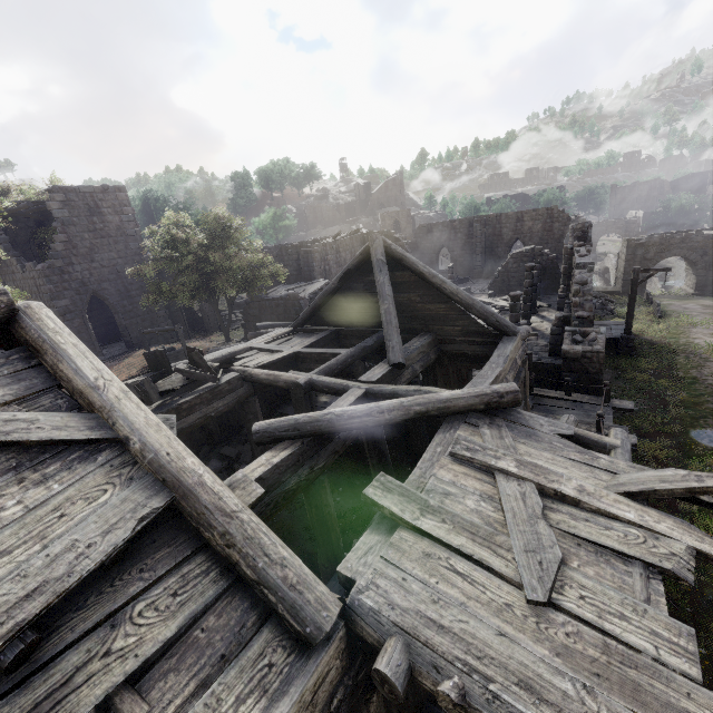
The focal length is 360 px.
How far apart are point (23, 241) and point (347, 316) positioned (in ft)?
76.4

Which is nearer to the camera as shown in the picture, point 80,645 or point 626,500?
point 80,645

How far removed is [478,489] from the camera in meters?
4.80

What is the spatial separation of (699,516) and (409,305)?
31.9 ft

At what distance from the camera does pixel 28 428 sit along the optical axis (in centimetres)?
343

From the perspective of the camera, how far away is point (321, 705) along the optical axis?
298 centimetres

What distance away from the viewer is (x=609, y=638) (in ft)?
10.5

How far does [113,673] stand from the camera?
2.57 meters

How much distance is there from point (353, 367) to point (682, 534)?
25.4 feet

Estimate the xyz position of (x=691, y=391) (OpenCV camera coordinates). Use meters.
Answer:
(14.29, 1.50, 15.22)

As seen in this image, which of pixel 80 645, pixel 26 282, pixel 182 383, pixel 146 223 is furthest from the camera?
pixel 146 223

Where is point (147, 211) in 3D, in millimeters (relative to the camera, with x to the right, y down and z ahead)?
(-25671, -17867, 43812)

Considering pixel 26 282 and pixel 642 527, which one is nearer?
pixel 642 527

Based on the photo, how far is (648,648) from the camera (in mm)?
3143

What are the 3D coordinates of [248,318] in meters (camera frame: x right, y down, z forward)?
(-6.64, -2.37, 22.02)

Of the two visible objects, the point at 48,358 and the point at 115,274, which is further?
the point at 115,274

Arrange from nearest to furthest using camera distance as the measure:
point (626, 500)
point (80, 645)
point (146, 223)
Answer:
point (80, 645)
point (626, 500)
point (146, 223)

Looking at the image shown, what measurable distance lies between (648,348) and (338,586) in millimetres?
22028

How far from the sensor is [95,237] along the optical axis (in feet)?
69.1

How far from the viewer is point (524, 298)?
75.7 ft

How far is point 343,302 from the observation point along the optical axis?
13.3 meters

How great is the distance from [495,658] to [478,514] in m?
1.55

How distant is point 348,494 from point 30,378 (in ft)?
29.6
